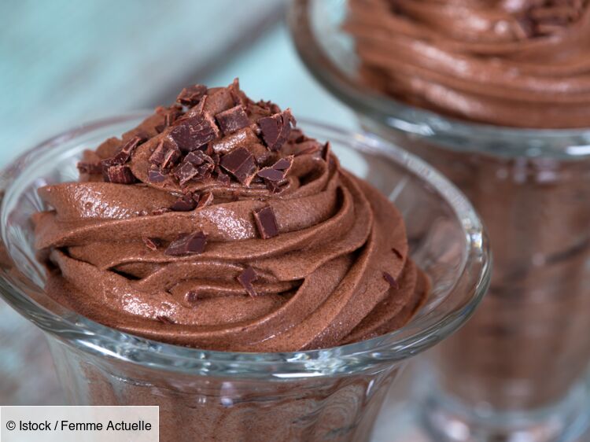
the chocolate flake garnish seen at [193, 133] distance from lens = 24 cm
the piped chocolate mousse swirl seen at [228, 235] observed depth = 23 cm
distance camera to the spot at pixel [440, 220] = 27 cm
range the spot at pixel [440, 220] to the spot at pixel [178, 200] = 6 cm
